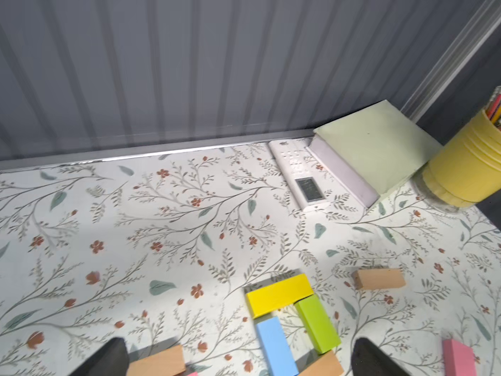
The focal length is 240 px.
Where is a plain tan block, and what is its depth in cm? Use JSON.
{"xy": [161, 366], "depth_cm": 24.7}
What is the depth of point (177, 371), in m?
0.248
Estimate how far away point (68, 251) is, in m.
0.305
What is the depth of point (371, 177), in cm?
43.3
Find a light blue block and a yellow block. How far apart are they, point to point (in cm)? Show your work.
Light blue block: at (270, 331), depth ≈ 28.5 cm
Yellow block: at (280, 294), depth ≈ 31.2 cm
Offset in the image plane ≈ 3.6 cm
Depth offset = 31.2 - 28.5 = 2.7 cm
Straight-line distance = √(offset in the image plane² + depth offset²) = √(3.6² + 2.7²) = 4.5 cm
